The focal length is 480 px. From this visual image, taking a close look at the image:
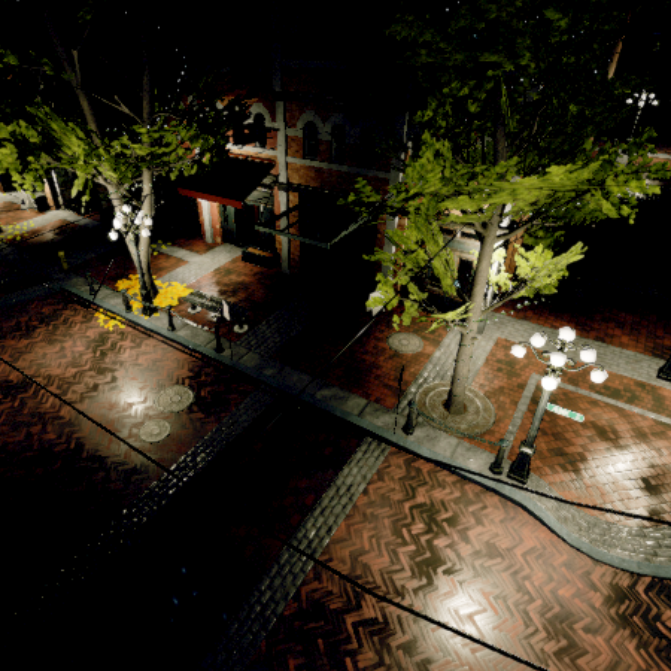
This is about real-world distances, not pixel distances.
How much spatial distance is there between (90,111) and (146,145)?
73.4 inches

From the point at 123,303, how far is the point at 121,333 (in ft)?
5.29

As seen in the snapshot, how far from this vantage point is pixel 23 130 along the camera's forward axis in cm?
1129

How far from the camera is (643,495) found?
10.5m

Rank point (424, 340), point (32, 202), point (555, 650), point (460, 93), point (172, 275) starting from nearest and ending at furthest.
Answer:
point (460, 93) < point (555, 650) < point (424, 340) < point (172, 275) < point (32, 202)

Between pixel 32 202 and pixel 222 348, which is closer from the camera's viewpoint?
pixel 222 348

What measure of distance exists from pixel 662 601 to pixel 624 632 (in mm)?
1018

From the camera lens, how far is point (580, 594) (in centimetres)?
880

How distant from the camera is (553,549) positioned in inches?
371

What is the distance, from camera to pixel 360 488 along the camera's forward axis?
33.5 feet

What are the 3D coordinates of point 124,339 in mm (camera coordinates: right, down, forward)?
(-6523, 103, 14087)

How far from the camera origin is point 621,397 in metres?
12.7

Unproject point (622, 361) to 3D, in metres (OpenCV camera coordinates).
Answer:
(7.61, 0.65, 13.83)

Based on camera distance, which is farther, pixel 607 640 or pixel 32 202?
pixel 32 202

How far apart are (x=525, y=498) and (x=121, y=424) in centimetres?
907

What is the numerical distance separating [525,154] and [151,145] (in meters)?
9.69

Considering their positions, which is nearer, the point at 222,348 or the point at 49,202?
the point at 222,348

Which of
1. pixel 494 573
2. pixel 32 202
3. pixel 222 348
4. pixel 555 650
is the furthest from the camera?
pixel 32 202

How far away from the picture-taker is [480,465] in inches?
421

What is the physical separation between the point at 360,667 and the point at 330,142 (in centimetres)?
1268

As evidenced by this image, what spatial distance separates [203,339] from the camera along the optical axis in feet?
45.9

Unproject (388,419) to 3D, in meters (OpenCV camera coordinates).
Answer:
(1.19, 1.96, 11.66)

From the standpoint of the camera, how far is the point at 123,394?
12.1 m
